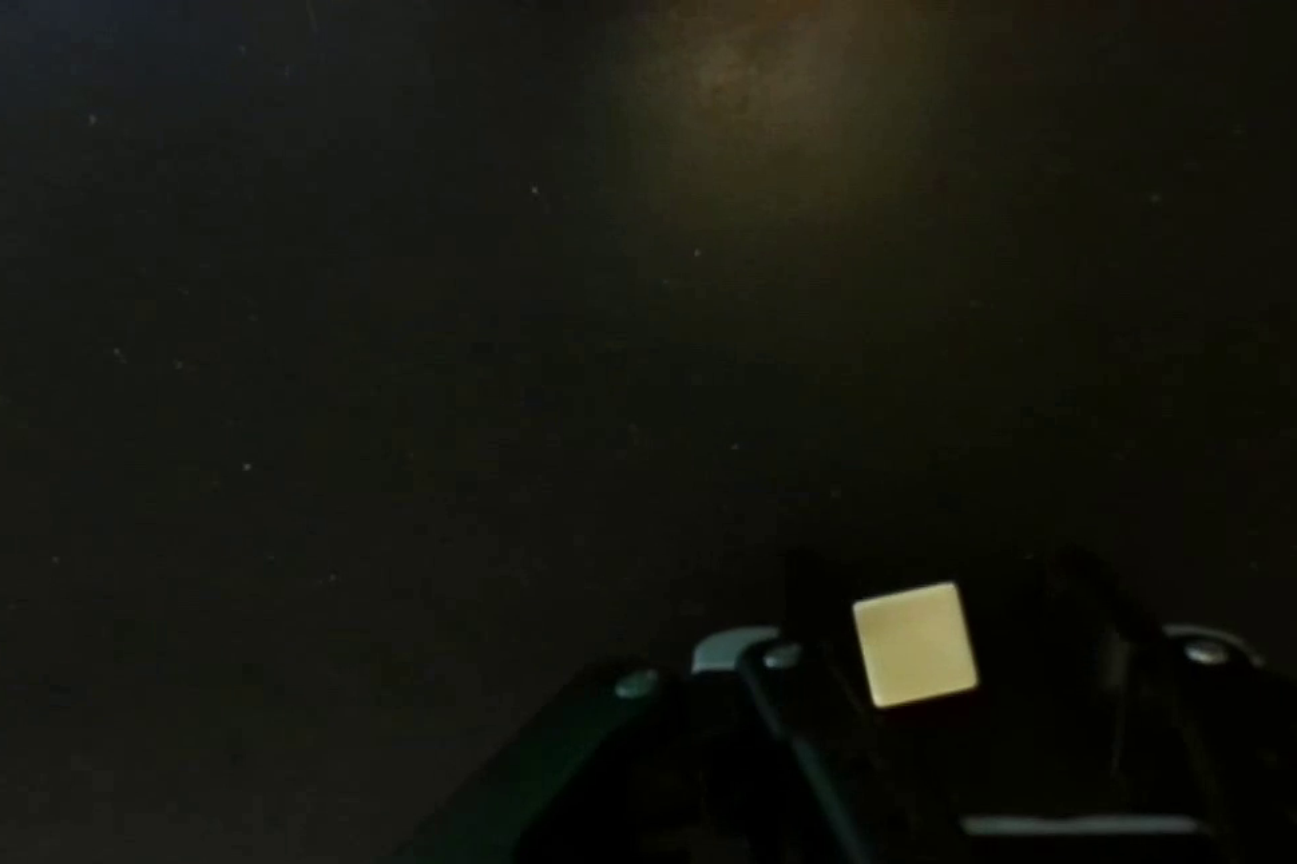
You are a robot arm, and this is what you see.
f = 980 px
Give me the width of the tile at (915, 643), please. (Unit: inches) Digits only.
0.8

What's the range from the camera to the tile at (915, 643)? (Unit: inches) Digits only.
6.9

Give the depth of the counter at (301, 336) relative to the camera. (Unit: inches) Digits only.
7.3

